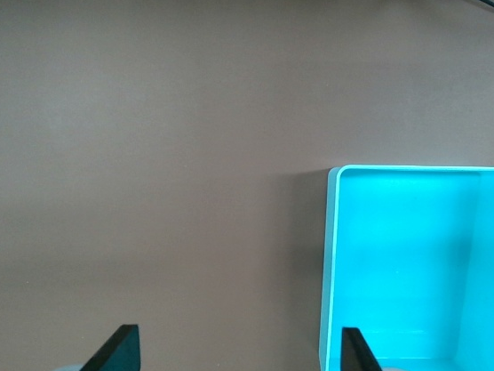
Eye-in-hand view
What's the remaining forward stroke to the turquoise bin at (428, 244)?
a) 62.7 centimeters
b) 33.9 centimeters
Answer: b
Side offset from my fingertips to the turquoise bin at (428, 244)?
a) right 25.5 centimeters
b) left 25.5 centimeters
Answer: a
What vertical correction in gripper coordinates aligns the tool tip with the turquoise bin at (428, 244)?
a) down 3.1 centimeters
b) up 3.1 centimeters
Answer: a
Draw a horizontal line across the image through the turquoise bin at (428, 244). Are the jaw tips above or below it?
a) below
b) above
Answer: a
